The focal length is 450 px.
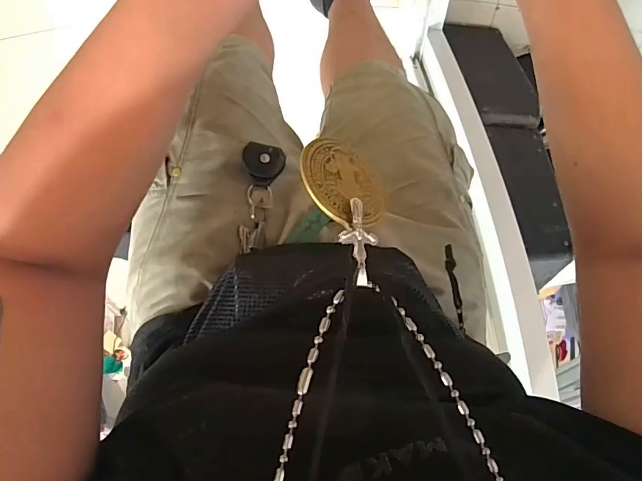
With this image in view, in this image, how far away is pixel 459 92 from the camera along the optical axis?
0.857m

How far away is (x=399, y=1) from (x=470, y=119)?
35.7 centimetres

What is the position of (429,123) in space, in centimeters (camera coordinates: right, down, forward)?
(14.2, -14.9, 55.9)

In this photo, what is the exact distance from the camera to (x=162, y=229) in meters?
0.442

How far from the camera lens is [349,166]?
195mm

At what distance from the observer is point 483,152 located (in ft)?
2.562

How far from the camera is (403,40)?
3.269ft

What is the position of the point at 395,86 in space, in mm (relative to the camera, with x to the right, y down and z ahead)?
(102, -207, 579)

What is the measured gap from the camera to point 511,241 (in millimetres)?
689

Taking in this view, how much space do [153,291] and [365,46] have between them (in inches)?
20.39

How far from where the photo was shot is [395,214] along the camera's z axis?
1.562 feet

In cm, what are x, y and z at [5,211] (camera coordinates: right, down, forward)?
(-17.8, -1.2, 20.9)

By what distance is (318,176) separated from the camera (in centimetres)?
18.1

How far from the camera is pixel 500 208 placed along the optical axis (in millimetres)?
712
